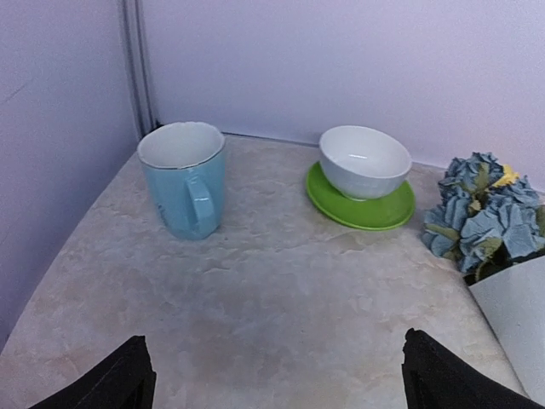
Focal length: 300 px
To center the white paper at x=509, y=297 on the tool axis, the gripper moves 24.2 cm to the right and 10.0 cm down.
